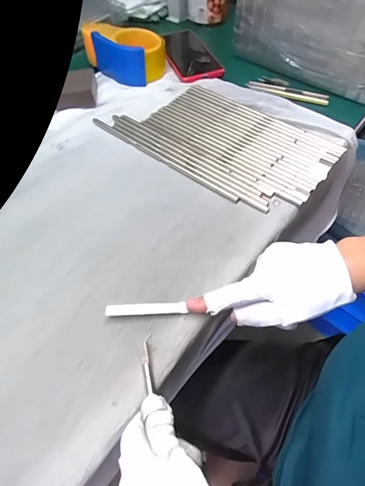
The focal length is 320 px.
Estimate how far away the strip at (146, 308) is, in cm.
29.6
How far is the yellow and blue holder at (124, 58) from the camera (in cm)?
52.5
